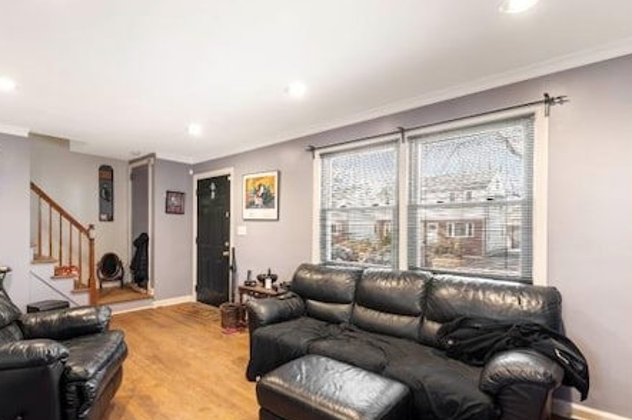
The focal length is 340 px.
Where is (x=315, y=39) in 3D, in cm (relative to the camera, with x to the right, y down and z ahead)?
(-3, -106, 222)

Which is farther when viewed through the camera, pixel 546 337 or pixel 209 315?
pixel 209 315

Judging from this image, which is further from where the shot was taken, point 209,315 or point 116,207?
point 116,207

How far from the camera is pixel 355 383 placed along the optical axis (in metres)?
1.90

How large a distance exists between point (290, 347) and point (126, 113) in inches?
112

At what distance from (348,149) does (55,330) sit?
3.11 meters

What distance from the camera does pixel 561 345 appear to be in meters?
2.21

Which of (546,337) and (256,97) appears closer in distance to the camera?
(546,337)

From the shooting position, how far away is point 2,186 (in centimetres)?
360

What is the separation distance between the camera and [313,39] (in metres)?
2.22

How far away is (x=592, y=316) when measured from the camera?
2525mm

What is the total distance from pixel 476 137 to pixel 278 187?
2.28 m

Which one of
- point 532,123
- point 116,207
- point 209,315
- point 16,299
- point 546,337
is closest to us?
point 546,337

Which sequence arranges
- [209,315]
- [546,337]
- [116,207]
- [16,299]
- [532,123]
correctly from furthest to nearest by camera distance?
1. [116,207]
2. [209,315]
3. [16,299]
4. [532,123]
5. [546,337]

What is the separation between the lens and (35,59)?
224cm

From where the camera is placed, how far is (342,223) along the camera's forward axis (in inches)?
151

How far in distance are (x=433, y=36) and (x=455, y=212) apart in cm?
144

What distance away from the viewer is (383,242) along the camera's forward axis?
353 centimetres

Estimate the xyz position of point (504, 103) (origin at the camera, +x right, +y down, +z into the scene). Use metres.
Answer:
(1.42, -0.81, 2.93)

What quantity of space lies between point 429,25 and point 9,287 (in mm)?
4865

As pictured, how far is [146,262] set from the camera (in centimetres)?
561

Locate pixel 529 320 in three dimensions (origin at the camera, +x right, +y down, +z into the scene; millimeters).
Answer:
(1365, 736, 2400)

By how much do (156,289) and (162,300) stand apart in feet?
0.71
